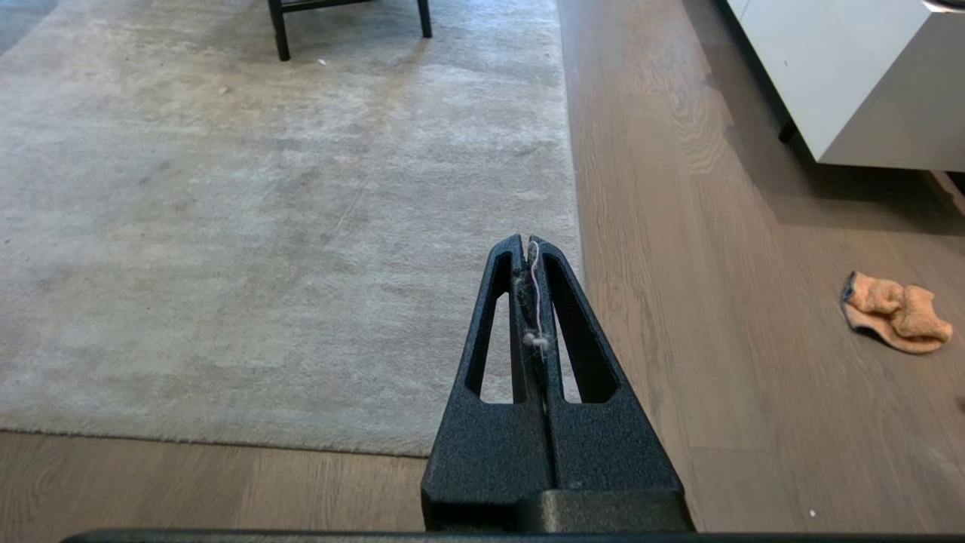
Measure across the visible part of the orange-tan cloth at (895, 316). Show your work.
Physical size ≈ 11.3 cm
Edges: (889, 345), (903, 286)
Size in pixels = √((903 − 889)² + (345 − 286)²) = 61 px
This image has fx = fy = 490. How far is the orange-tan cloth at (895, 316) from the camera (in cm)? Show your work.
Depth = focal length × physical size / size in pixels = 490 × 11.3 / 61 = 90.8 cm
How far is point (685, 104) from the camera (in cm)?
129.1
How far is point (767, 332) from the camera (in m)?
0.878
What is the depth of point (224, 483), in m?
0.692
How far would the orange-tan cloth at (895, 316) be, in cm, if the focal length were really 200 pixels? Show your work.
Depth = focal length × physical size / size in pixels = 200 × 11.3 / 61 = 37.0 cm
